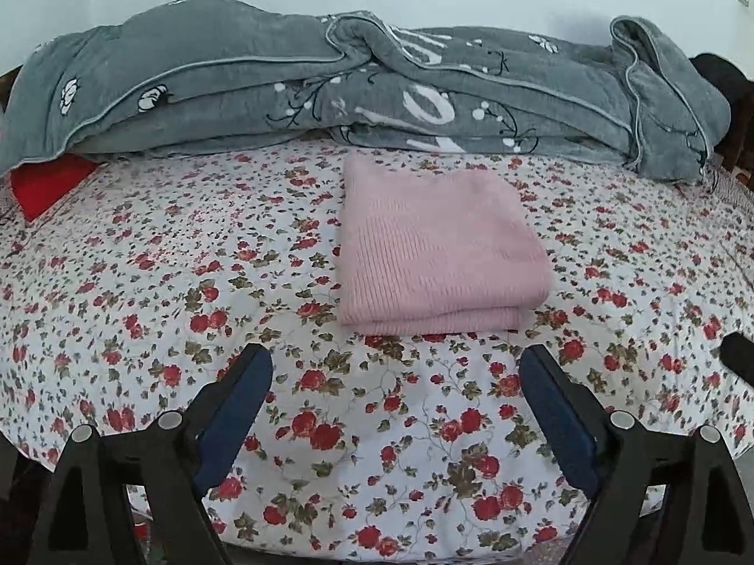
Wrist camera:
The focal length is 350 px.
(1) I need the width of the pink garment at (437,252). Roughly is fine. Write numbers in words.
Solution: One hundred ninety-seven millimetres
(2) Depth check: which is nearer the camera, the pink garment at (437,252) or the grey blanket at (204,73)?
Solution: The pink garment
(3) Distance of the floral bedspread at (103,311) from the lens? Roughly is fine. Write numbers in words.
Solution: Two hundred ninety-four millimetres
